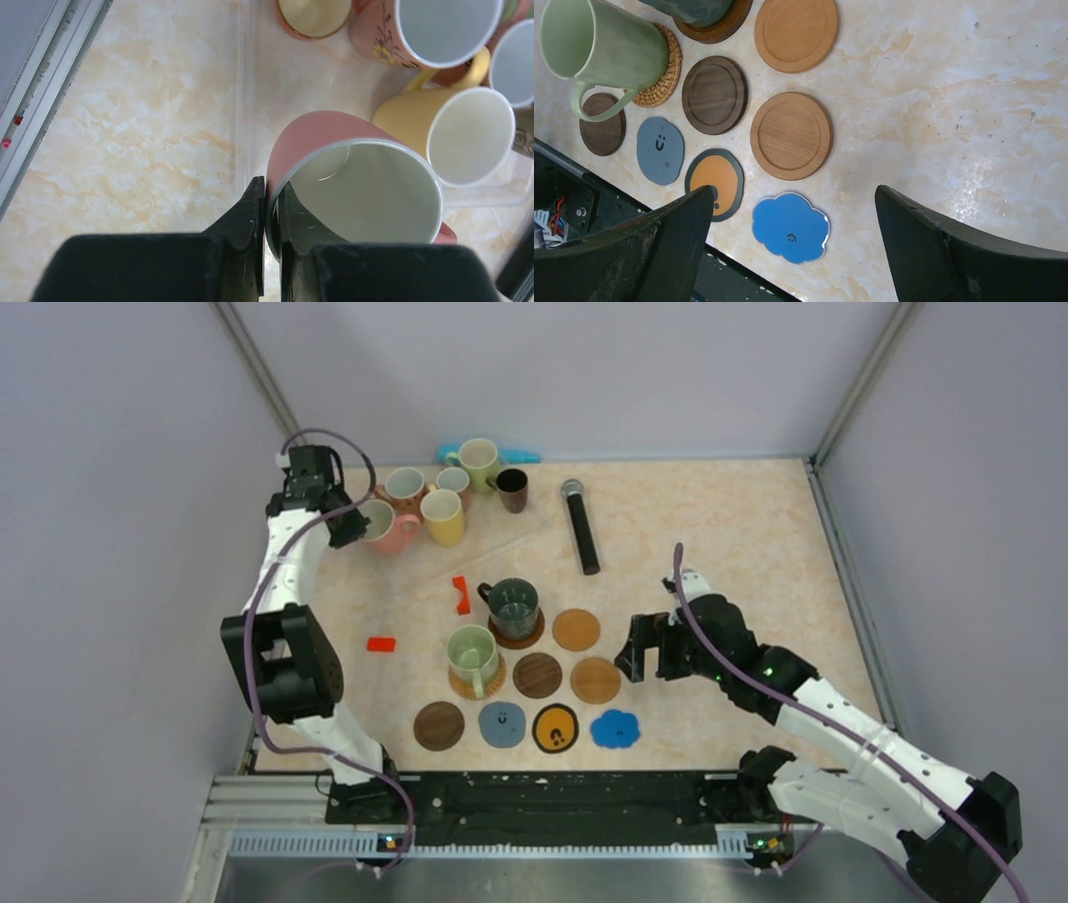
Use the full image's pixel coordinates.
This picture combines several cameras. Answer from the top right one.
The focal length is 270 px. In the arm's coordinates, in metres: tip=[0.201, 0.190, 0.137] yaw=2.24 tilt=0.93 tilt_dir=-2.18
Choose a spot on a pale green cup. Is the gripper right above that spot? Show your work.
Pale green cup: pixel (603, 47)
Where the gripper would land: (843, 175)
Gap right in the image ≈ -0.209 m
Gap up in the image ≈ 0.121 m
Image right, in the arm's axes = (cos(yaw), sin(yaw)) = (cos(2.24), sin(2.24)) = (-0.620, 0.784)
Image up, in the arm's axes = (-sin(yaw), cos(yaw)) = (-0.784, -0.620)
Move = gap right × image right + gap up × image up = -0.209 × (-0.620, 0.784) + 0.121 × (-0.784, -0.620) = (0.035, -0.239) m
Goal = tip + move = (0.201, 0.190) + (0.035, -0.239) = (0.236, -0.049) m
Length of the move = √(0.035² + (-0.239)²) = 0.242 m
Lined up (within 0.02 m)? 0.242 ≥ 0.02, so no
